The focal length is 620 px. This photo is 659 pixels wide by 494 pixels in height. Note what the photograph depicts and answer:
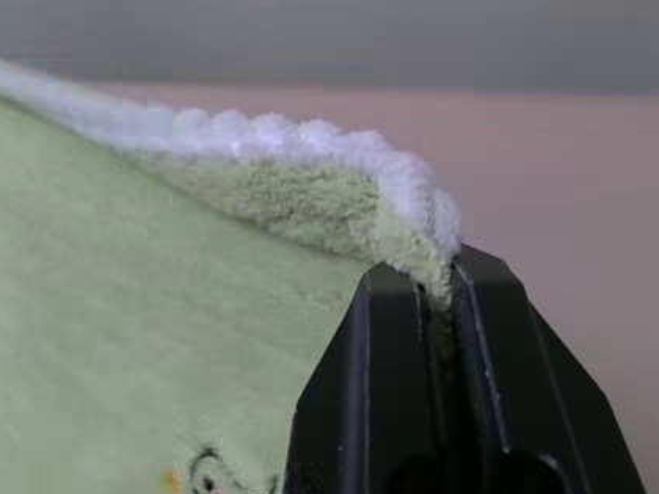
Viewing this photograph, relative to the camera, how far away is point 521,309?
0.238ft

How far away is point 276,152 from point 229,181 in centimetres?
1.1

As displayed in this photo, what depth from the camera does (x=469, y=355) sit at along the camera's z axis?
7.0cm

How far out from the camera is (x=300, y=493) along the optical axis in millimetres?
61

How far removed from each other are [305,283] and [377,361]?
4.9cm

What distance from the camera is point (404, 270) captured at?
85 millimetres

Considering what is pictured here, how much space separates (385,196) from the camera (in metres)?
0.093

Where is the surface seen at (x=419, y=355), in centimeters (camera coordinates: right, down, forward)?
(1.0, 1.2, 6.8)

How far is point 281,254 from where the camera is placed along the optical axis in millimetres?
115

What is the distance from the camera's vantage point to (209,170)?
4.39 inches

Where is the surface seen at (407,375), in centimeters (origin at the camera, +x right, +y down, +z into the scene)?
(0.8, 1.4, 6.6)

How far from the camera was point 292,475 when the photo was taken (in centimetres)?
6.3

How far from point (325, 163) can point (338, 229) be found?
1.1 centimetres

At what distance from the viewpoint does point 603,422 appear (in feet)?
0.207

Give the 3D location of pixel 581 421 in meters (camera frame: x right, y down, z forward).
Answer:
(0.026, 0.018, 0.063)
